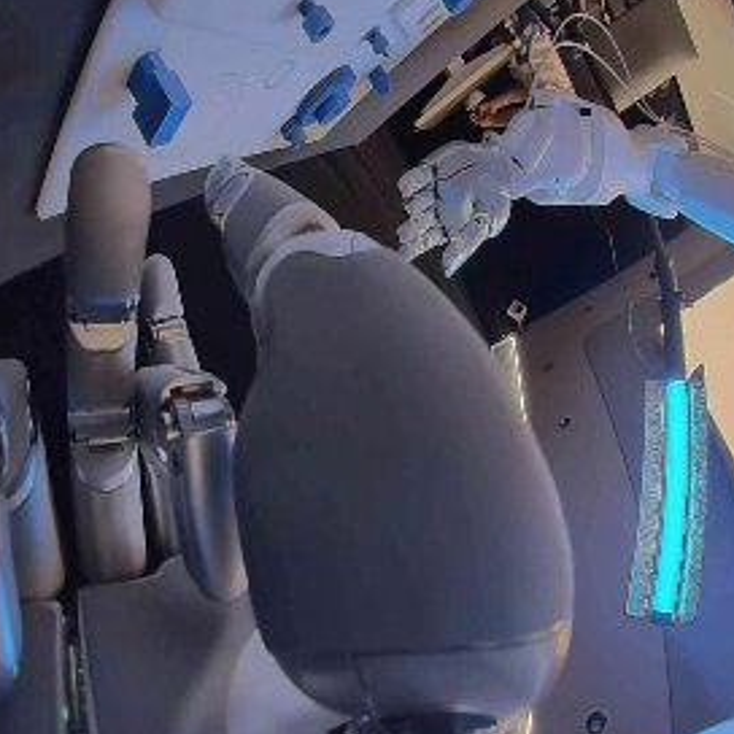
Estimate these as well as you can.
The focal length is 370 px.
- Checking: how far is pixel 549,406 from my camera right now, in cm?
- 253 cm.
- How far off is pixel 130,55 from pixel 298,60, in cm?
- 13 cm.
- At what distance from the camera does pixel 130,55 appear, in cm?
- 9 cm.
